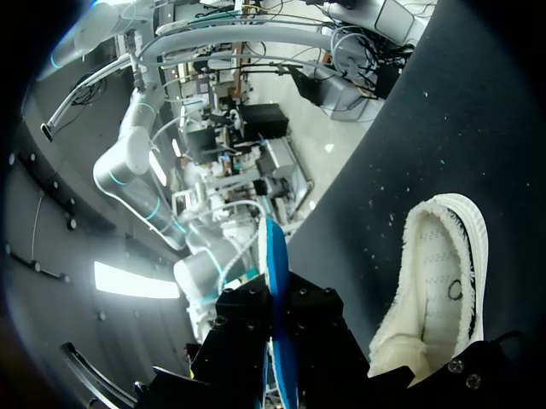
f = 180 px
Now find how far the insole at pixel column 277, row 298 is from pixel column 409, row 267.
Approx. 0.13 m.
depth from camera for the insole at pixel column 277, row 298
Approx. 0.09 m.
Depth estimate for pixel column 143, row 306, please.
Approx. 2.24 m.
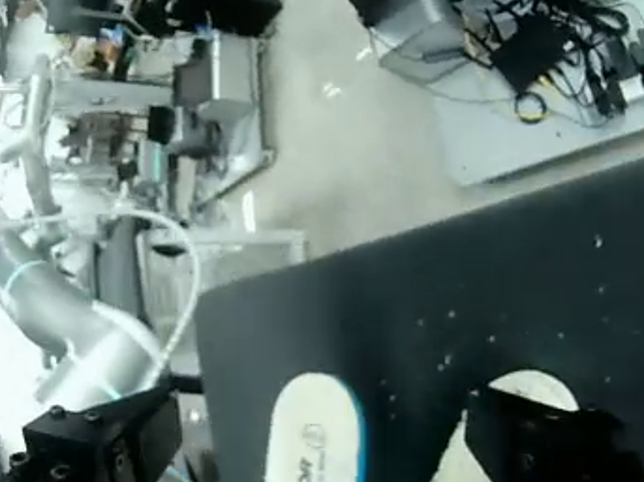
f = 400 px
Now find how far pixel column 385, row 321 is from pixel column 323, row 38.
Approx. 1.56 m.
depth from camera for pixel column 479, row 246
Approx. 0.27 m.
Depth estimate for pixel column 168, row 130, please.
Approx. 2.20 m.
